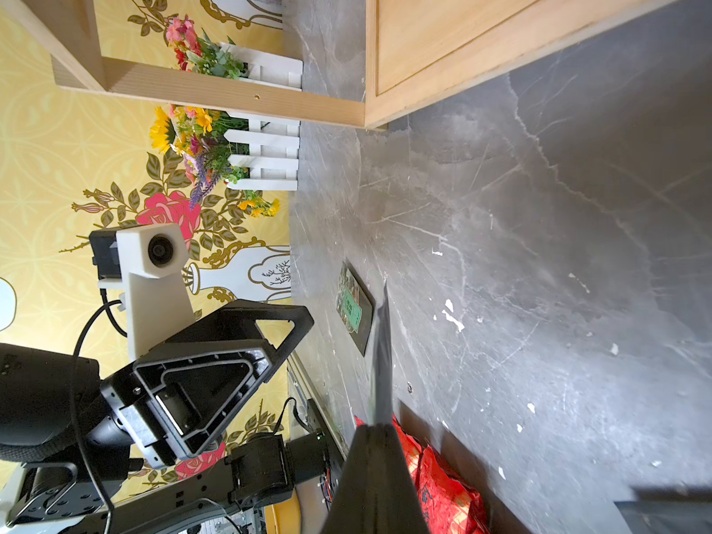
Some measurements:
How far does pixel (598, 408) lie from the point of view of this shot in meters? Reply in plain English.
Answer: Estimated at 0.141 m.
How far is pixel (598, 408) located from pixel (494, 326) in meters? Reply in plain English.
Answer: approx 0.065 m
If I'm looking through this camera, how far away is pixel (494, 326) in meters? Reply in plain English.
Answer: Roughly 0.193 m from the viewpoint.
Pixel (592, 393) is how far from the camera in meters? Reply in plain English.
Answer: Depth: 0.143 m.
Quick one: depth of pixel (159, 347) in meters? Reply in plain English.
Answer: It's roughly 0.203 m from the lens.
How much distance separates the camera from pixel (491, 174) in meters? Reply in plain English.
Answer: Roughly 0.188 m.
